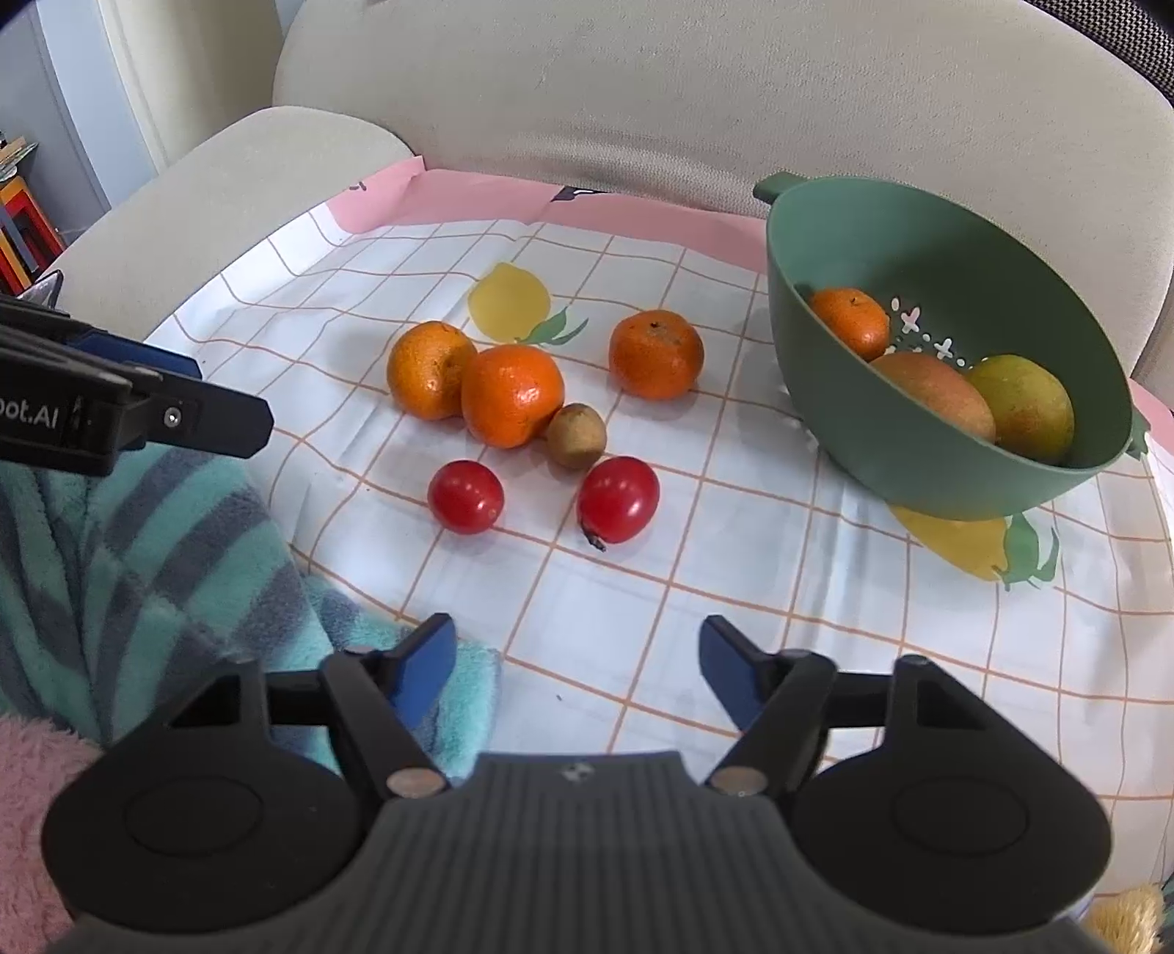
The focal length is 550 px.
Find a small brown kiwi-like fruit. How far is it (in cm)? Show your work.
Position in the image: (577, 435)
Opposite edges: (560, 465), (593, 409)
Apparent size = sqrt((593 - 560)^2 + (465 - 409)^2) = 65 px
Actual size ≈ 2.7 cm
Distance from the camera = focal length * actual size / apparent size = 550 * 2.7 / 65 = 22.8 cm
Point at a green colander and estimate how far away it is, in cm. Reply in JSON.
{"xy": [963, 293], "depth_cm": 25.6}
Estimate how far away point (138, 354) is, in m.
0.138
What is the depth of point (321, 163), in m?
0.405
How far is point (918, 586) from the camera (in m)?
0.199
